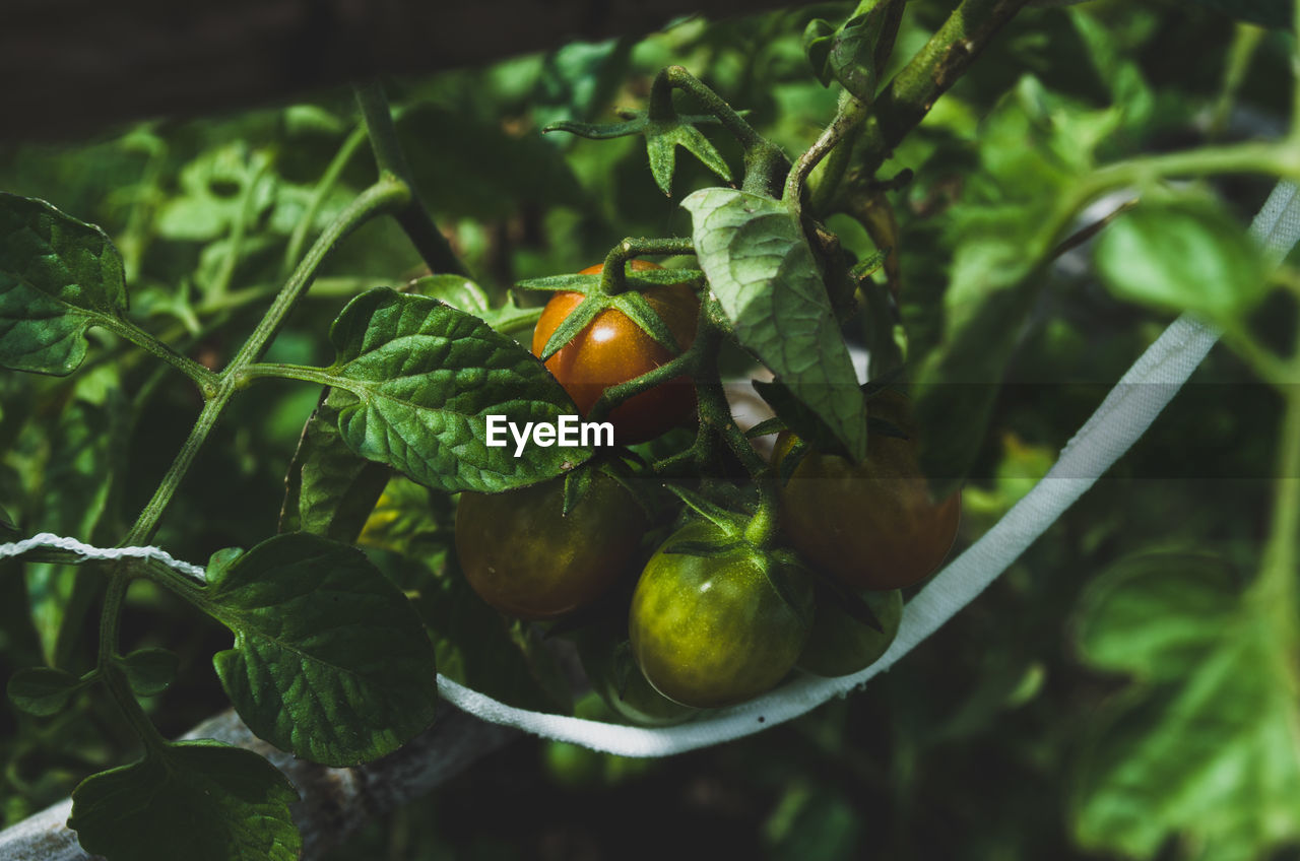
- If I'm looking through this camera, how far away is the cluster of tomatoes in millimetres? A rough figure will do.
- About 196 mm.
- Let me know the depth of the cherry tomato at x=868, y=510. I need it in millimetres. A rough figure will do.
- Depth: 197 mm.
- Which sits further from the lens, pixel x=113, y=13 or pixel x=739, y=559?
- My answer is pixel x=739, y=559.
- How much distance separates the camera from pixel x=521, y=452 in millimetres? A rough figure will do.
- Depth: 199 mm.
- What's the spatial distance between the unripe green tomato at x=546, y=545 and pixel x=113, y=13 in millimetres? A rough figure will do.
- Looks like 100 mm.
